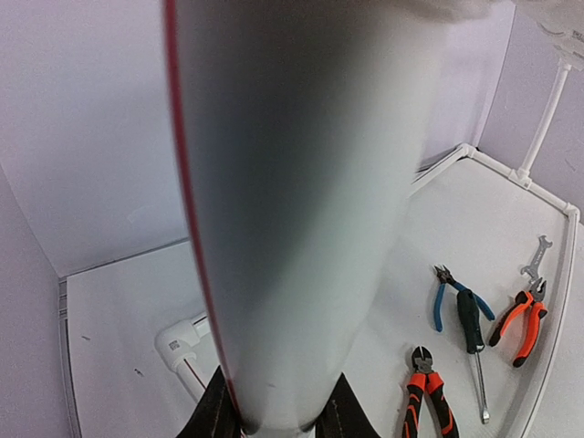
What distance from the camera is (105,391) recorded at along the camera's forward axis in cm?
28.7

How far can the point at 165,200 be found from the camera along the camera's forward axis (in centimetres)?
45.2

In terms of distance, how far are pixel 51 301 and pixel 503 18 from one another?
1.15 meters

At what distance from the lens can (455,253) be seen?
0.49m

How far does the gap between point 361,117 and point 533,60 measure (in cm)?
99.3

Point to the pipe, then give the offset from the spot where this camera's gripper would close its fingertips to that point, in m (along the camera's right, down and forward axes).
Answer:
(292,202), offset (0.001, -0.054, -0.059)

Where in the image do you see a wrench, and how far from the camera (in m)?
(537,256), 0.482 m

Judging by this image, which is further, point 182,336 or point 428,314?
point 428,314

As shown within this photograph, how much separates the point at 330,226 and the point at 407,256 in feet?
1.62

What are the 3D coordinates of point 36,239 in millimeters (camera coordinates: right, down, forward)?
(-363, 37, 358)

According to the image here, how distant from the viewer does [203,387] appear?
0.31 meters

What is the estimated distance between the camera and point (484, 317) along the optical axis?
38.5 cm

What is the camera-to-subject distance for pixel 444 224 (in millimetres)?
548

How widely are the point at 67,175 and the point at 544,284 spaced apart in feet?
2.52

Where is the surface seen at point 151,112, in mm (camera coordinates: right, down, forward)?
(-171, -132, 365)

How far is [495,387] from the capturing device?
0.30 m

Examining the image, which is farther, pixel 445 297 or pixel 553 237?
pixel 553 237

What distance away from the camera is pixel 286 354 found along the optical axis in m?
0.04

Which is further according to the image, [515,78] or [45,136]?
[515,78]
